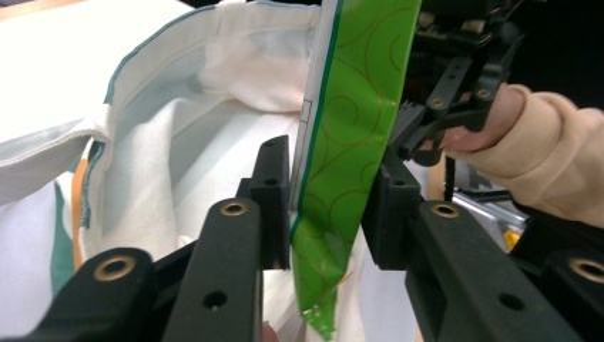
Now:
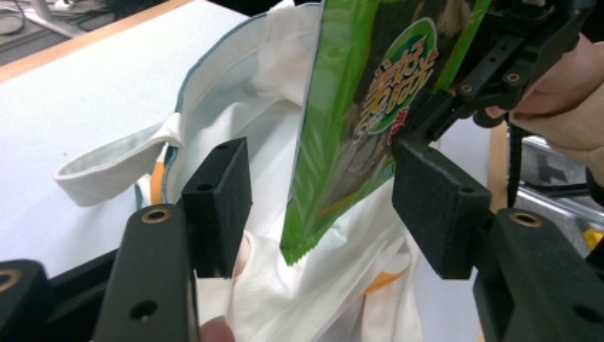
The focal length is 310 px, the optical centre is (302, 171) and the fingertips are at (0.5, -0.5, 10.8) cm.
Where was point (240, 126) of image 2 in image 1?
[182, 123]
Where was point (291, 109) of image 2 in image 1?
[240, 109]
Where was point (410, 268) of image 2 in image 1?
[353, 273]
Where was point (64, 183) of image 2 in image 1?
out of view
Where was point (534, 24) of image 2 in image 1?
[477, 47]
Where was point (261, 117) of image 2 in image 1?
[207, 116]
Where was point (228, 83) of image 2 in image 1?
[170, 76]
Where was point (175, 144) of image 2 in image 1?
[102, 139]
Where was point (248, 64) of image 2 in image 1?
[194, 58]
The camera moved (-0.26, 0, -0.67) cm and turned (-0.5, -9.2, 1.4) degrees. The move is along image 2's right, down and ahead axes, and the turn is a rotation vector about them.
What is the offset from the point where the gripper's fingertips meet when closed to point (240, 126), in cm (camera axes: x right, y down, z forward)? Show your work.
Same point in image 1: (182, 123)
Lens distortion: small
Corrected for the turn = (182, 123) rotated by (0.5, 9.2, -1.4) degrees = (235, 125)
Disparity in x = 235 − 240 = -5 px, too small to triangulate
Estimated depth ≈ 27.1 cm
Right of the camera = (x − centre x) × depth ÷ focal length = (240 − 302) × 27.1 ÷ 310 = -5.4 cm
Down from the camera = (y − centre y) × depth ÷ focal length = (126 − 171) × 27.1 ÷ 310 = -3.9 cm
Offset = (right, down, depth) − fingertips = (-5.4, -3.9, 27.1) − (0.5, -0.5, 10.8) = (-5.9, -3.4, 16.3) cm
Between the fingers? no
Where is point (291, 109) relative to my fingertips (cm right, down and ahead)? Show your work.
Same point in image 1: (240, 109)
Lens distortion: small
Corrected for the turn = (240, 109) rotated by (0.5, 9.2, -1.4) degrees = (289, 108)
Disparity in x = 289 − 291 = -2 px, too small to triangulate
Estimated depth ≈ 35.9 cm
Right of the camera = (x − centre x) × depth ÷ focal length = (291 − 302) × 35.9 ÷ 310 = -1.3 cm
Down from the camera = (y − centre y) × depth ÷ focal length = (109 − 171) × 35.9 ÷ 310 = -7.2 cm
Offset = (right, down, depth) − fingertips = (-1.3, -7.2, 35.9) − (0.5, -0.5, 10.8) = (-1.8, -6.7, 25.1) cm
Between the fingers? no
